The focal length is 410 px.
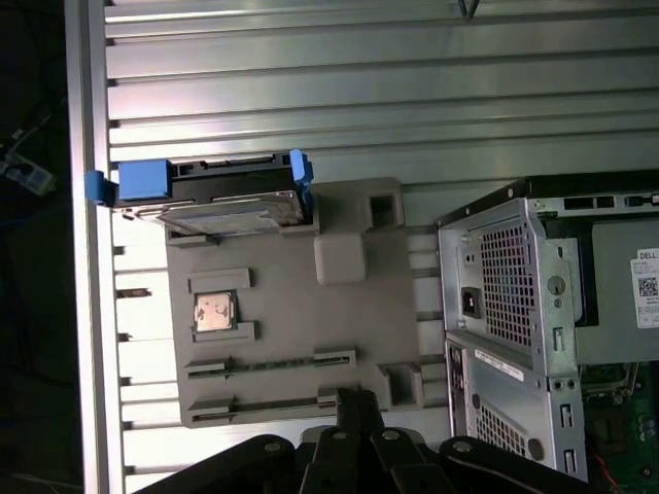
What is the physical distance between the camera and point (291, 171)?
222 millimetres

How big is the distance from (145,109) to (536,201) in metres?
0.34

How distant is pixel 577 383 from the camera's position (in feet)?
0.66

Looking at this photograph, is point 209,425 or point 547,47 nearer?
point 209,425

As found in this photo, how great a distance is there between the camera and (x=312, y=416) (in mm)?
359

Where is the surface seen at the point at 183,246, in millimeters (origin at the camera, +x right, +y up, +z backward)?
(-124, 5, -346)

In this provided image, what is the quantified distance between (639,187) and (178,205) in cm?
24.7

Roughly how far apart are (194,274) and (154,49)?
0.22m

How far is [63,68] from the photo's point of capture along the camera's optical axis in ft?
3.88

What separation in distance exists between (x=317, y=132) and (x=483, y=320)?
0.723ft

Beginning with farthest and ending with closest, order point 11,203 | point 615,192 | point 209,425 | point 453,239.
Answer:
1. point 11,203
2. point 453,239
3. point 209,425
4. point 615,192

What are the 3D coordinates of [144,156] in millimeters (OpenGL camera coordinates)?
(-172, 89, -376)

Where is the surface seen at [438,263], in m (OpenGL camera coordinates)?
(0.100, -0.011, -0.376)

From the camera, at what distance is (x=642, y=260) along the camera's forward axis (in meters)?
0.22

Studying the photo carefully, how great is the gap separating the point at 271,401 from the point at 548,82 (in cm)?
39.6

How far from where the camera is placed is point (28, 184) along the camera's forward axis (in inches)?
45.34

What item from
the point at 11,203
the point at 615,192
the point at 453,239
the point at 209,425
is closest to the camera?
the point at 615,192

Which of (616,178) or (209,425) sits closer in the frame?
(616,178)

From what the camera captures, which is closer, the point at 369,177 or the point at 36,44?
the point at 369,177

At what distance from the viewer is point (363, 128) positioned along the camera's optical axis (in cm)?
38.1

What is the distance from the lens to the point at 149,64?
1.248 ft

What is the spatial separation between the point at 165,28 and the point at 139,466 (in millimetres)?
407

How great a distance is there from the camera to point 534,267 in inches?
8.10
